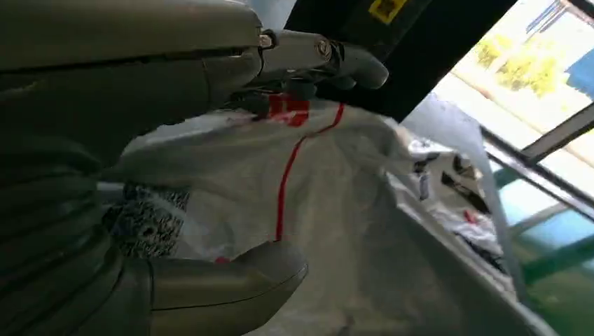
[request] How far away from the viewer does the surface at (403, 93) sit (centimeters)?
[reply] Its depth is about 23.7cm.
